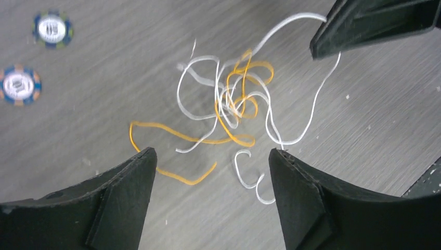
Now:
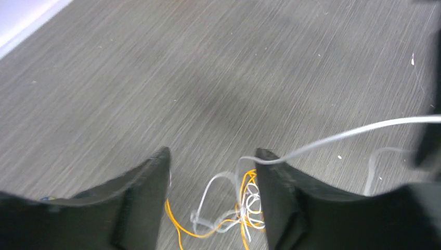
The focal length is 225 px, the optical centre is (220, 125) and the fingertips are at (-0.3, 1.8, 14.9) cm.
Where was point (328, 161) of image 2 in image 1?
[335, 99]
